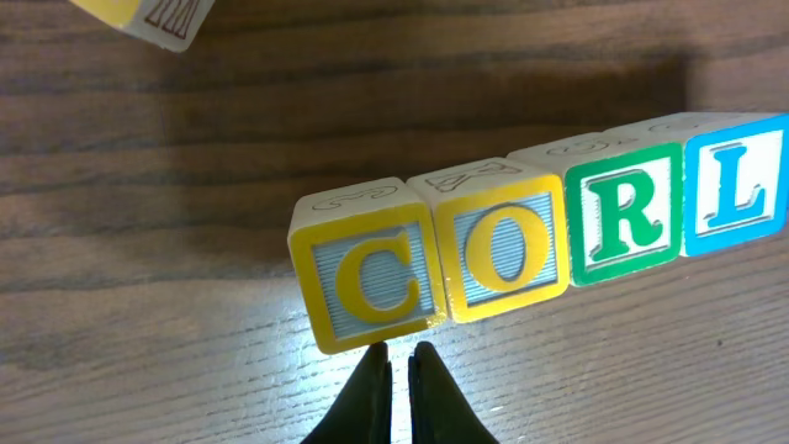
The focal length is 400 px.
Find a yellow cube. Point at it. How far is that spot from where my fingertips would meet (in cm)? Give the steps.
Where the fingertips would meet: at (393, 364), depth ≈ 9.5 cm
Yellow cube: at (494, 197), depth ≈ 8.4 cm
Ahead = object depth − fingertip depth = 8.4 − 9.5 = -1.1 cm
Right of the fingertips ≈ 2.1 cm
Down from the fingertips ≈ -3.9 cm
Distance = √(ahead² + right² + down²) = √((-1.1)² + 2.1² + (-3.9)²) = 4.6 cm
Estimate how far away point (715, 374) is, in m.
0.155
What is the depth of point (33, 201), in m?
0.095
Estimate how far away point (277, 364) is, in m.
0.119
